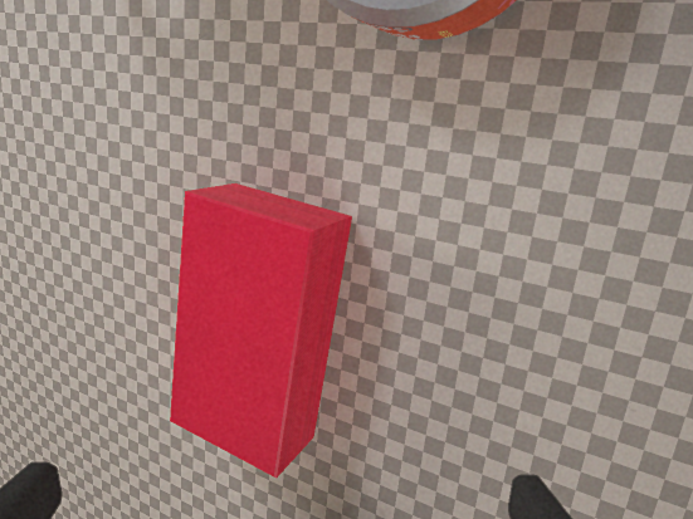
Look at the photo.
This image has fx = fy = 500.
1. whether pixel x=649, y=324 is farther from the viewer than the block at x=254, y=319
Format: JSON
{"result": false}
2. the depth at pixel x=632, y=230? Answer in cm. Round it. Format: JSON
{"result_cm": 16}
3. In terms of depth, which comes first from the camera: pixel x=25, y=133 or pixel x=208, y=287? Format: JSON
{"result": "pixel x=208, y=287"}
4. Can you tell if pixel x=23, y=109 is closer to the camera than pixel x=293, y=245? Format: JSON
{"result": false}
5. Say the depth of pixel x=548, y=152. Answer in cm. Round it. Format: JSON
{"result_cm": 17}
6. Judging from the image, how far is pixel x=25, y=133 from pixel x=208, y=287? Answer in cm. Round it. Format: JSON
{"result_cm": 17}
